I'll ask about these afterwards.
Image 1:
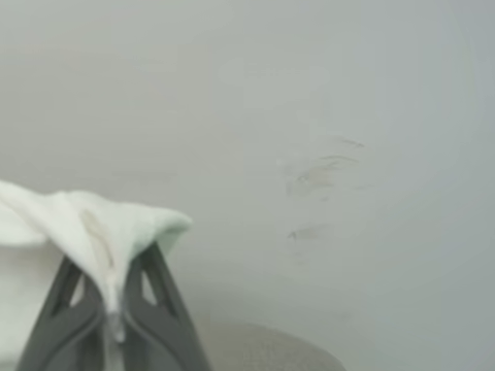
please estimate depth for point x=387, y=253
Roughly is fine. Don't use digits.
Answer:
Seven hundred forty-eight millimetres
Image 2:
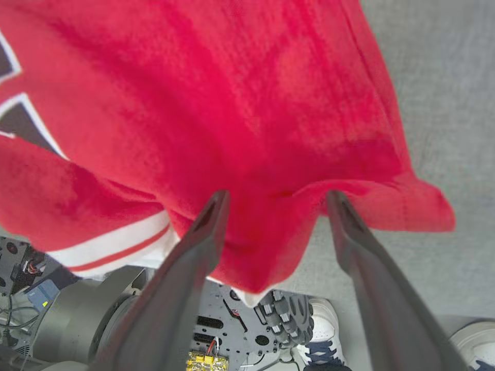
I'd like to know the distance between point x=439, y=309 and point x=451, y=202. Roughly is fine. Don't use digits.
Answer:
Seventy-eight millimetres
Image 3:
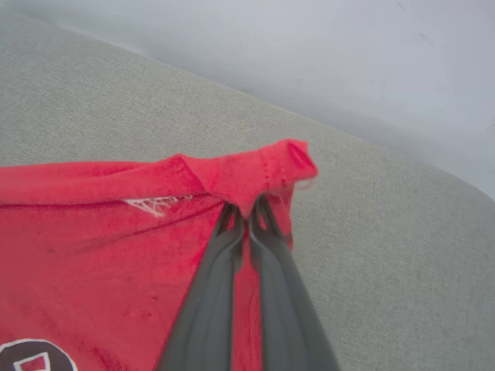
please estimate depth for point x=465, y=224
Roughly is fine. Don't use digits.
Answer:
Three hundred twenty-two millimetres
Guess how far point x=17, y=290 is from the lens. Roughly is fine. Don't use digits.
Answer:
Two hundred four millimetres
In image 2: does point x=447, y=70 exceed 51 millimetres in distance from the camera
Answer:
Yes
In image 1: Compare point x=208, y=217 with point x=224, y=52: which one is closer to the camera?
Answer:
Point x=224, y=52
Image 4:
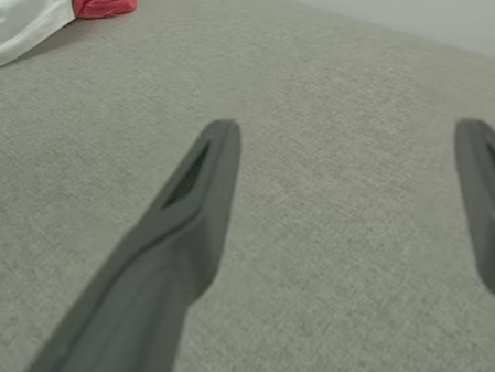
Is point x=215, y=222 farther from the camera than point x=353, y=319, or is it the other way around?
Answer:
Point x=353, y=319
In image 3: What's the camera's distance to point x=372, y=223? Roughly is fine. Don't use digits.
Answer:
Two hundred ninety-nine millimetres
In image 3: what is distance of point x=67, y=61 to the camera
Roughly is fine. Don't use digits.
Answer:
Three hundred forty-five millimetres
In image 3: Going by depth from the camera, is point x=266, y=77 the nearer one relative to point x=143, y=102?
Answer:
No
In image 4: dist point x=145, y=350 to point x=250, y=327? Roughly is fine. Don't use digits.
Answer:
One hundred thirty-six millimetres
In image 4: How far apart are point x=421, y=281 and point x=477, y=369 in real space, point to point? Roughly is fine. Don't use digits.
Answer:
Forty millimetres
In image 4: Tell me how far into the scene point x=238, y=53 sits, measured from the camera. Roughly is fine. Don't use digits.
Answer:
Three hundred ninety-one millimetres
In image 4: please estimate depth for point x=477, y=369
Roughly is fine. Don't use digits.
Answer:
One hundred seventy-nine millimetres
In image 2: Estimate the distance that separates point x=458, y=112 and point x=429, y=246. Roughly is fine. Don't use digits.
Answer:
Seventy-two millimetres
